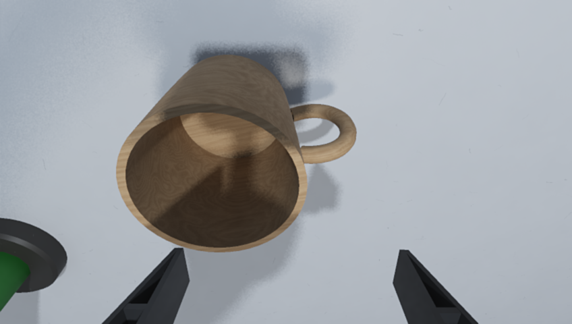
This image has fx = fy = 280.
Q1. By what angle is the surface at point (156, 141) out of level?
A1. 89°.

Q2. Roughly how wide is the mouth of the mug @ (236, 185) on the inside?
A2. 8.4 cm.

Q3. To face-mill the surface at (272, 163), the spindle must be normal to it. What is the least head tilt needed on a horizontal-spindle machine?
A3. 2°.

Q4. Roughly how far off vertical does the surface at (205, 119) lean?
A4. 90°.

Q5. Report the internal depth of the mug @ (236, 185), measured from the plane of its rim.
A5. 9.4 cm.

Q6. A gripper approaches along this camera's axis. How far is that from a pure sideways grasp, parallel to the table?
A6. 57°.

